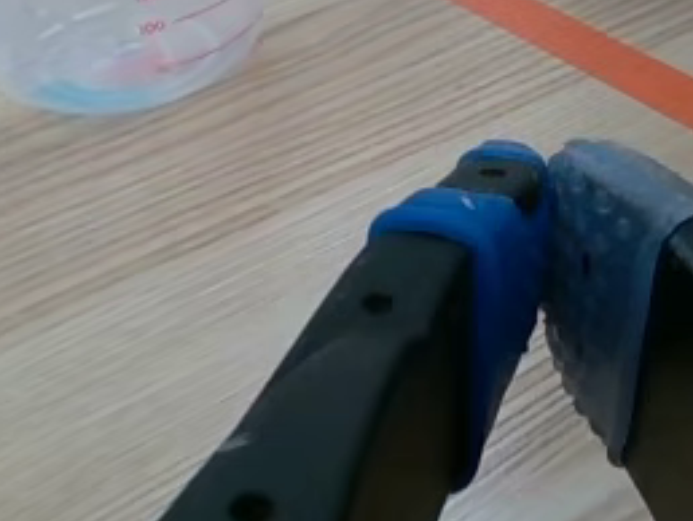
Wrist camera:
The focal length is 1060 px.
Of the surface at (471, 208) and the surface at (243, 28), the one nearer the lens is the surface at (471, 208).
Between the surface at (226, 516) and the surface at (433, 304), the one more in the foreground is the surface at (226, 516).
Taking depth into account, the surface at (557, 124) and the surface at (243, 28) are 0.082 m apart.
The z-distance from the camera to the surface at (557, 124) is 0.253 m.
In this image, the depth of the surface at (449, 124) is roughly 0.256 m.
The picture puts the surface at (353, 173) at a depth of 0.242 m.
